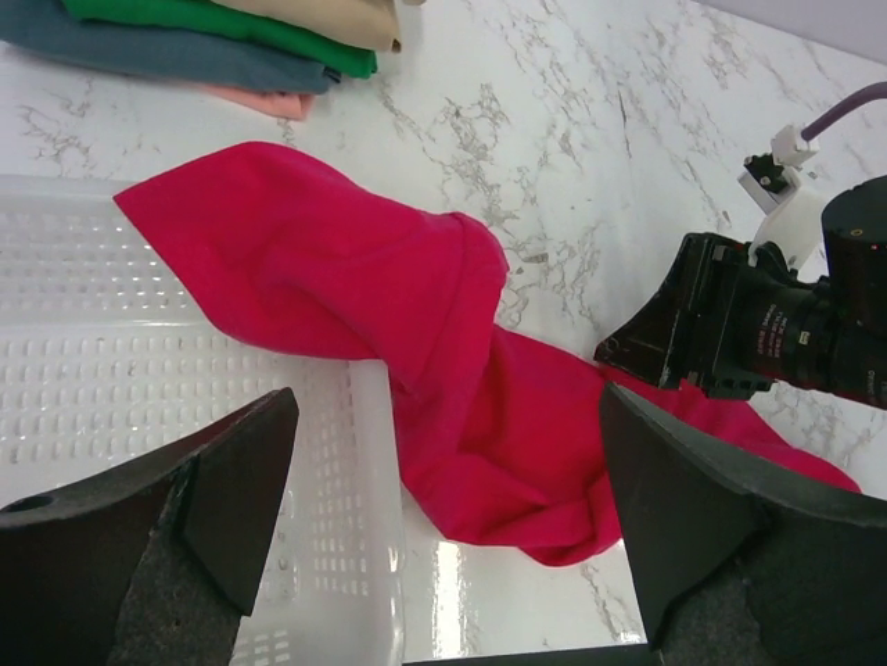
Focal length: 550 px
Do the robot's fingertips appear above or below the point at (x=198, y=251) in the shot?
below

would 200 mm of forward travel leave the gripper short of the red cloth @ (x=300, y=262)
no

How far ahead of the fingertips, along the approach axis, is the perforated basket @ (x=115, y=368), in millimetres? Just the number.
118

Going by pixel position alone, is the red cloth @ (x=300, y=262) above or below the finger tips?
above

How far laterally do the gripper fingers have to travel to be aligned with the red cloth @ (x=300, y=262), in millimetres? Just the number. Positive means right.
-76

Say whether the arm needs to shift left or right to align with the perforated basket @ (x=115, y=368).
left

